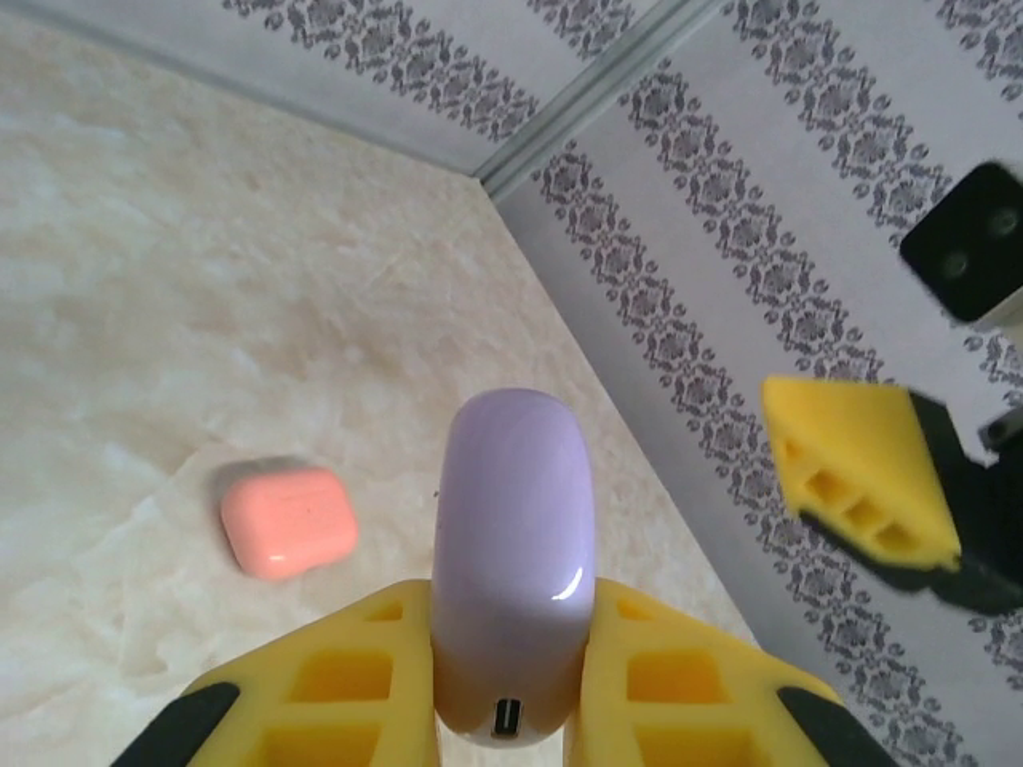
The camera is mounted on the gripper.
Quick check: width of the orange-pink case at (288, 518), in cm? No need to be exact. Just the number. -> 5
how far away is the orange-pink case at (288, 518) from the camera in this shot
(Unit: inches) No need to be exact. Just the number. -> 10
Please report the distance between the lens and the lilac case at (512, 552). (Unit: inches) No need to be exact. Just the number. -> 3
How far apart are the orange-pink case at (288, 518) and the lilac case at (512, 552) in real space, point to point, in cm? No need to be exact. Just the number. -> 21
